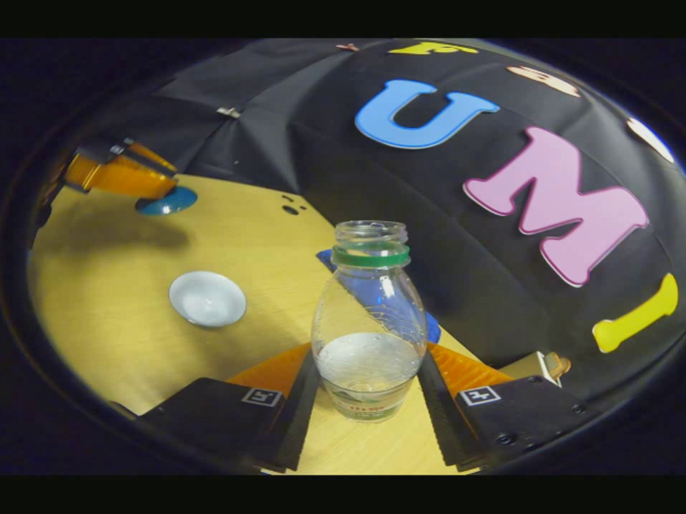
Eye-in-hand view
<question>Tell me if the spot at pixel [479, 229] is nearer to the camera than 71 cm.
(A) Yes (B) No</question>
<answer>A</answer>
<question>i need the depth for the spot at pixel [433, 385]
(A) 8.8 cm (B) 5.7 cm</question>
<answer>A</answer>
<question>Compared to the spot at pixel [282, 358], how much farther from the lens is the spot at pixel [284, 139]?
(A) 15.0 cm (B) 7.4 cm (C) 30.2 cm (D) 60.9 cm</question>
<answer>D</answer>
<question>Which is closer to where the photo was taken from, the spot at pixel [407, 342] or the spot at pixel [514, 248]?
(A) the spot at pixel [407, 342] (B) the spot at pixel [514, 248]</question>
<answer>A</answer>
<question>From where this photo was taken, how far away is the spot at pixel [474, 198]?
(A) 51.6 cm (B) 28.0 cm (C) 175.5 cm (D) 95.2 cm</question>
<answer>A</answer>
